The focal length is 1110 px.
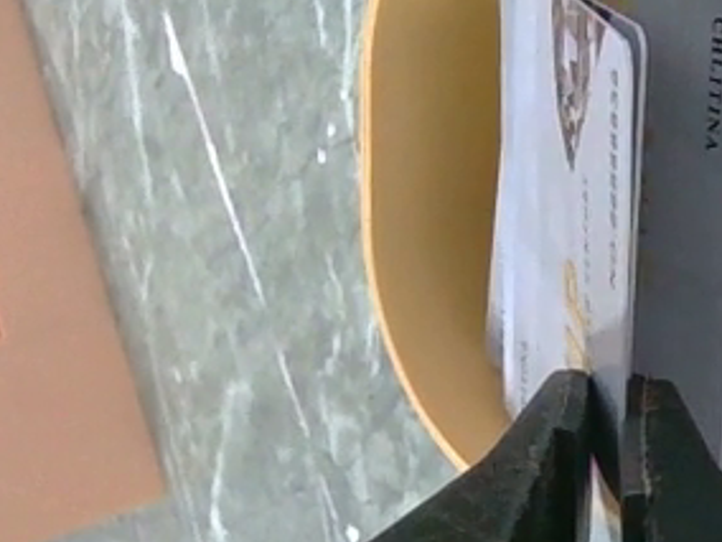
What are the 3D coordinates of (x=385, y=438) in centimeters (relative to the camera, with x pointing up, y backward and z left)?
(-4.7, -32.0, -0.8)

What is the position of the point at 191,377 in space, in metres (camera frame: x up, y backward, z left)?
(-0.040, -0.446, 0.060)

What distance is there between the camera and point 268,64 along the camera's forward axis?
12.80 inches

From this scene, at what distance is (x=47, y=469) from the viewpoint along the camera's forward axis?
0.49 meters

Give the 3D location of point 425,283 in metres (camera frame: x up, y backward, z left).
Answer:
(-0.002, -0.210, -0.013)

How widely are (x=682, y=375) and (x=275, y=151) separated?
0.20 meters

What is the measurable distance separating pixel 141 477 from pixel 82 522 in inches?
1.11

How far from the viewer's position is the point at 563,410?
0.13 meters

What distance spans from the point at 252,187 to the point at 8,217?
175 millimetres

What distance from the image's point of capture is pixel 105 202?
0.48 metres

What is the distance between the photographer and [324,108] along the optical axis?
0.996ft

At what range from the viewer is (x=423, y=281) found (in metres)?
0.21

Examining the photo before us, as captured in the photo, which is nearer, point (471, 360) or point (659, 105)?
point (659, 105)

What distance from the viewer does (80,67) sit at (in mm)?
461

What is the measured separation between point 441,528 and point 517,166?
3.35 inches

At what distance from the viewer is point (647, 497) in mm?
96

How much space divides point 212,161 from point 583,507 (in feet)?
0.85

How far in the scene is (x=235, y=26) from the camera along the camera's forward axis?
338mm

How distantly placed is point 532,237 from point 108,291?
0.36 meters
